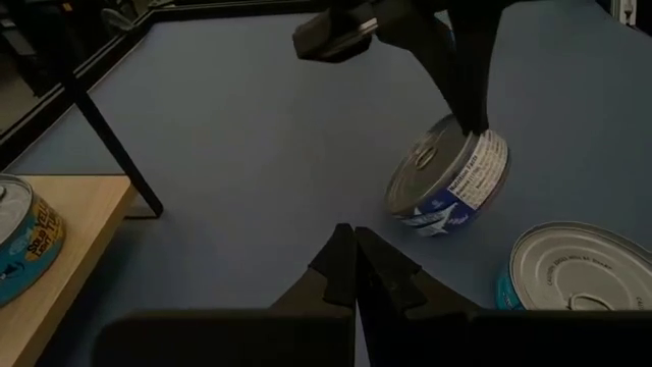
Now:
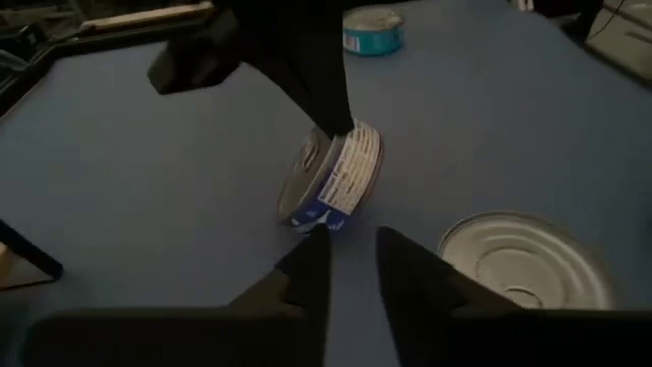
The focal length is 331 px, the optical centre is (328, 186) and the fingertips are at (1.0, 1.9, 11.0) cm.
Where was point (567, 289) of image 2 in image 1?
[642, 305]
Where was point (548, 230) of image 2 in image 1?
[626, 248]
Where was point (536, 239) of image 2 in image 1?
[612, 254]
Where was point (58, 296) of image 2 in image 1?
[160, 232]
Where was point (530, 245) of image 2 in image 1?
[605, 259]
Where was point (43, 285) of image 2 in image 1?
[150, 220]
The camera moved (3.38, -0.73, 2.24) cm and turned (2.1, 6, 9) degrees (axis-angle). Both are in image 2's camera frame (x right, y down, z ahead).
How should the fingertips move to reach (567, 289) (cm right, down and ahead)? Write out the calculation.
In image 1: (642, 305)
Lens distortion: small
With the camera's turn undone = (642, 305) rotated by (-2.1, -6, -9) degrees = (599, 263)
Shift in x = 599 - 567 = 32 px
Pixels from centre = 599 - 328 = 271 px
Depth = (focal length * move right - pixels from centre * move ahead) / shift = (331 * 3.38 - 271 * 2.24) / 32 = (1118.78 - 607.04) / 32 = 511.74 / 32 = 16.0 cm
Right of the camera: about 11.8 cm
Down from the camera: about 5.0 cm
Offset = (right, down, depth) - fingertips = (11.8, 5.0, 16.0) - (1.0, 1.9, 11.0) = (10.8, 3.1, 5.0) cm
Between the fingers? no
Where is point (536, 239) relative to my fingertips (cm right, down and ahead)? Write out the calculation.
In image 1: (612, 254)
Lens distortion: small, but there's too little parallax to triangulate reliably
Depth by eye: about 18.8 cm
Right of the camera: about 12.0 cm
Down from the camera: about 3.0 cm
Offset = (right, down, depth) - fingertips = (12.0, 3.0, 18.8) - (1.0, 1.9, 11.0) = (11.0, 1.1, 7.8) cm
Between the fingers? no
